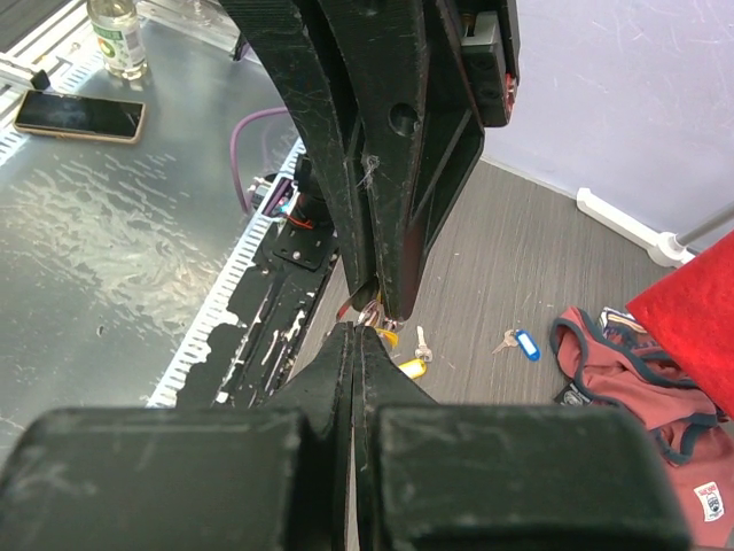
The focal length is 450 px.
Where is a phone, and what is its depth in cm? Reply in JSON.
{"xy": [47, 114], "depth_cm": 64.8}
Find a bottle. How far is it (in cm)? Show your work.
Position in the image: (129, 68)
Edges: (99, 42), (140, 32)
Size in the image = sqrt((140 - 99)^2 + (42 - 32)^2) = 42 px
Real size ≈ 6.2 cm
Distance = focal length * real size / size in the image = 450 * 6.2 / 42 = 66.4 cm
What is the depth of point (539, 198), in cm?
80.6
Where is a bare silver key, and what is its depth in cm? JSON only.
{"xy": [510, 341], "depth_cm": 65.7}
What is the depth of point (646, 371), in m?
0.60
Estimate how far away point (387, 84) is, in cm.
11.3
